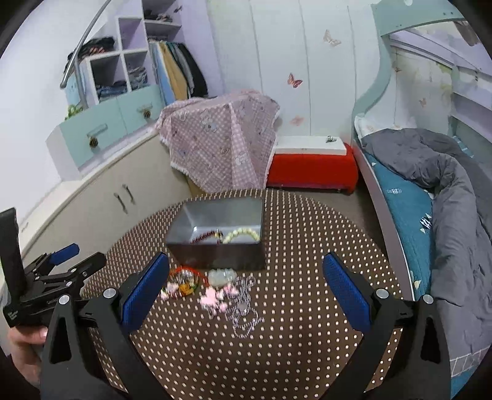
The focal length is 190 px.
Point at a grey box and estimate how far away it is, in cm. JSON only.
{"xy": [197, 218], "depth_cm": 34.4}
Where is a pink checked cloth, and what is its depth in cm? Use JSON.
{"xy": [219, 141], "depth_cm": 98.6}
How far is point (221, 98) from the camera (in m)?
1.125
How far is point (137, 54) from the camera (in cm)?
80.3
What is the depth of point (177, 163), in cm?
112.5
